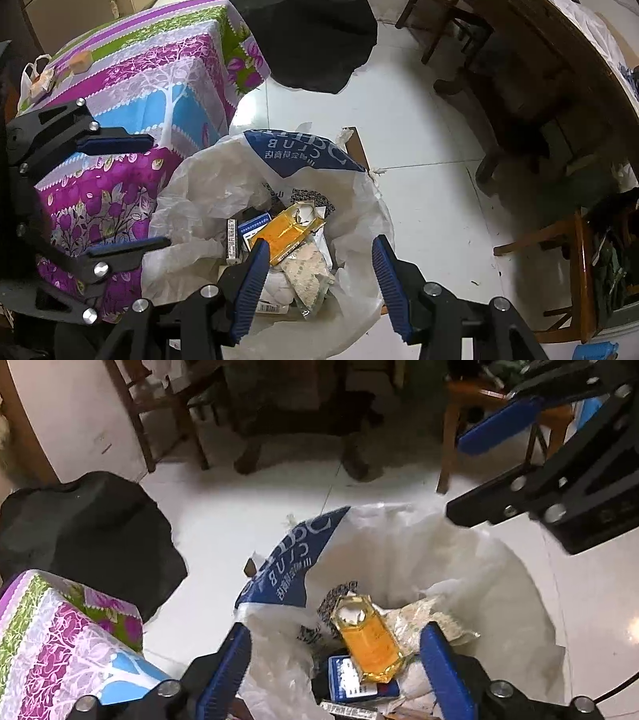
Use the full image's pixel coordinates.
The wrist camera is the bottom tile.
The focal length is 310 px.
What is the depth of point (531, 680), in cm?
15.3
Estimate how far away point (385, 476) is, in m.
1.117
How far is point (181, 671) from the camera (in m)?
0.665
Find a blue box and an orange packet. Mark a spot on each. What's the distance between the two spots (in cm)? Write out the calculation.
Blue box: pixel (353, 676), depth ≈ 29.1 cm
Orange packet: pixel (370, 647), depth ≈ 28.0 cm
Offset across the image ≈ 3.9 cm
Depth offset = 29.1 − 28.0 = 1.1 cm
Total distance = √(offset across the image² + depth offset²) = √(3.9² + 1.1²) = 4.1 cm
